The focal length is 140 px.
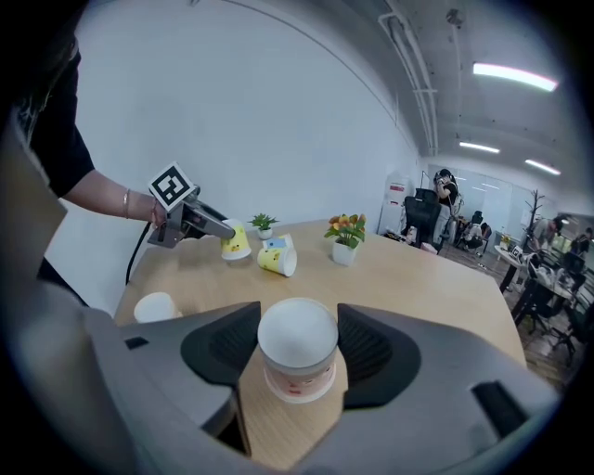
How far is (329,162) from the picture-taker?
0.95 meters

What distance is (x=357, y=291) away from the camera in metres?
0.30

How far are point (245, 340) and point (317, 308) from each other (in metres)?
0.05

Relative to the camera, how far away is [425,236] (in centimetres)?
137.7

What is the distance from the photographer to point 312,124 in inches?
29.97

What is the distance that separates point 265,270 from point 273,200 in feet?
1.57

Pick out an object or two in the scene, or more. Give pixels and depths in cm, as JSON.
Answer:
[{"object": "pink-printed cup", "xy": [298, 357], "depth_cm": 6.4}]

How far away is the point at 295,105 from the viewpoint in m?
0.65

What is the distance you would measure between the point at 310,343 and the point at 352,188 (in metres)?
1.34

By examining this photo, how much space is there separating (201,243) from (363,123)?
1.64 metres

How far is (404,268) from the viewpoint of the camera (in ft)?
1.28

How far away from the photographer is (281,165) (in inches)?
28.40

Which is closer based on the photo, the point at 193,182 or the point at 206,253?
the point at 206,253

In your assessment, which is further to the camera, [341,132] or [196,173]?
[341,132]

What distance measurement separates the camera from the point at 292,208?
2.789 feet

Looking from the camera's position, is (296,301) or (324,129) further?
(324,129)

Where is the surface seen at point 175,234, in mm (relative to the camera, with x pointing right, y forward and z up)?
(-243, 227, -2)

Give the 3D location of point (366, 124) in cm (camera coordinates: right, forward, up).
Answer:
(70.2, 112.5, 110.8)
